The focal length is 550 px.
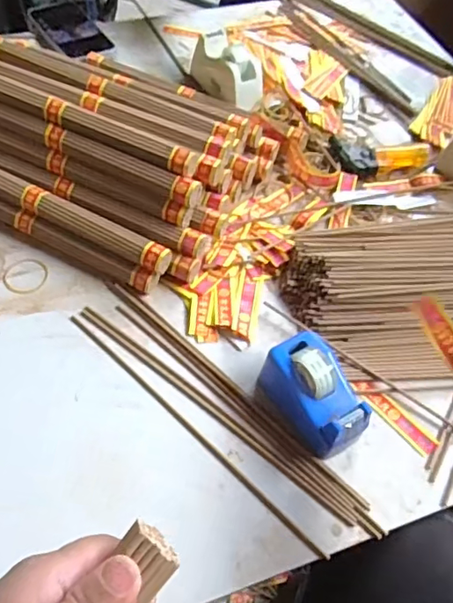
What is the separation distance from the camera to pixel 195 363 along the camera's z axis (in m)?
0.516

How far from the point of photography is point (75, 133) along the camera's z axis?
56.9 cm

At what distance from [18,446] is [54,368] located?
0.078 m

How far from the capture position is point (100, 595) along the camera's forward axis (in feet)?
0.690

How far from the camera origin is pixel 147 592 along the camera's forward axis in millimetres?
222

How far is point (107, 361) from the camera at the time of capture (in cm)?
50.6

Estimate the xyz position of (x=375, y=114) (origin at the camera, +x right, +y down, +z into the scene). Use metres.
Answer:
(0.200, -0.252, 0.773)

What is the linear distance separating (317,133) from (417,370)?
34.6 centimetres

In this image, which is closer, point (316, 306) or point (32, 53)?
point (316, 306)

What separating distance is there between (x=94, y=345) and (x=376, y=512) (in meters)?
0.292

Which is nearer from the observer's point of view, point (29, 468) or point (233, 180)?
point (29, 468)

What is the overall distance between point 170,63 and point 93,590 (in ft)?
2.417

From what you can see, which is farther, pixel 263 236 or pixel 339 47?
pixel 339 47

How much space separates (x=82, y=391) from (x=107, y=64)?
1.584 feet

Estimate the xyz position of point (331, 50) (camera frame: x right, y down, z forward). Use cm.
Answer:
(15.4, -36.9, 84.7)

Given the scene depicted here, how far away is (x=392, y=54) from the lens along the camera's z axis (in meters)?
0.865

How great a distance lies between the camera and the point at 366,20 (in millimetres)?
929

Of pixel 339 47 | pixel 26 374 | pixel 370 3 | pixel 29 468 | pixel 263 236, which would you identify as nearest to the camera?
pixel 29 468

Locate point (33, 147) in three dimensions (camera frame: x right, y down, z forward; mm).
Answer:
(-217, -173, 622)

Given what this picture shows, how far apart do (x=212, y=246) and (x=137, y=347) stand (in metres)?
0.144

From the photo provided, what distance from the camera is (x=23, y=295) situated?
0.544m

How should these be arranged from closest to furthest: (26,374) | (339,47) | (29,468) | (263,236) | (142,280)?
1. (29,468)
2. (26,374)
3. (142,280)
4. (263,236)
5. (339,47)

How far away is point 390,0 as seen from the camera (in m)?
0.963
